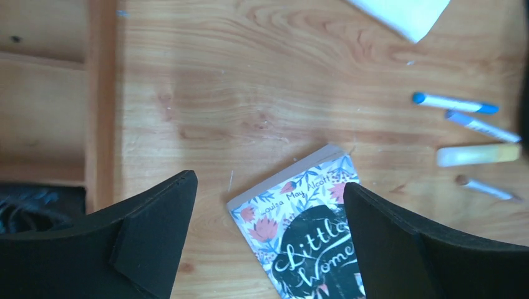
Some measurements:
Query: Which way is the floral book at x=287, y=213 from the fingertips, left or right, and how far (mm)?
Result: Right 18 mm.
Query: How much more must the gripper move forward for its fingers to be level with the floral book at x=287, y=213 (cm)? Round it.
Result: About 5 cm.
